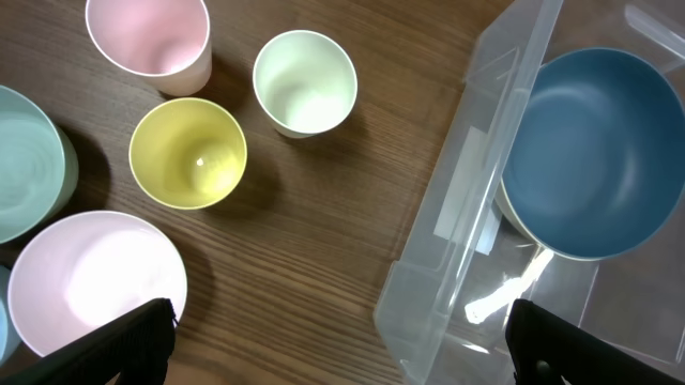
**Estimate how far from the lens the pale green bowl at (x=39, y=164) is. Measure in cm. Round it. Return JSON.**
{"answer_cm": 29}

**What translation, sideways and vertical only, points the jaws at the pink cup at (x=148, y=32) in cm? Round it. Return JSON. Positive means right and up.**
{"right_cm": -17, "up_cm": 7}

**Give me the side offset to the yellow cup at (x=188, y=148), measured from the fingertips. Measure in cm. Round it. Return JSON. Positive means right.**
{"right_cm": -14}

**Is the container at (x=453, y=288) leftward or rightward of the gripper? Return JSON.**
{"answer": "right"}

